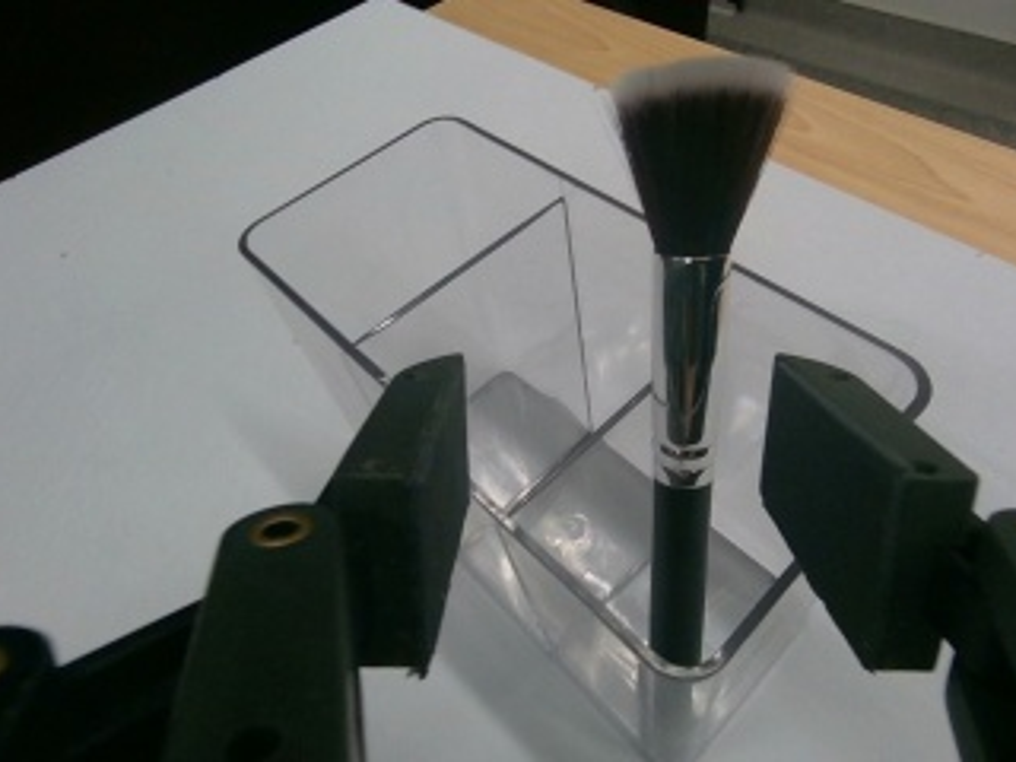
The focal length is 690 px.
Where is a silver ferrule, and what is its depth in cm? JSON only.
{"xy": [687, 277], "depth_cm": 10.2}
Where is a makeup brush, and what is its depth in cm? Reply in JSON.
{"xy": [703, 103], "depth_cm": 8.5}
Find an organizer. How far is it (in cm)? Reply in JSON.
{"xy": [449, 249], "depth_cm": 19.1}
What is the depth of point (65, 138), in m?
0.54
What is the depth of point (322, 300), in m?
0.17
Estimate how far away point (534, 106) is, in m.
0.35
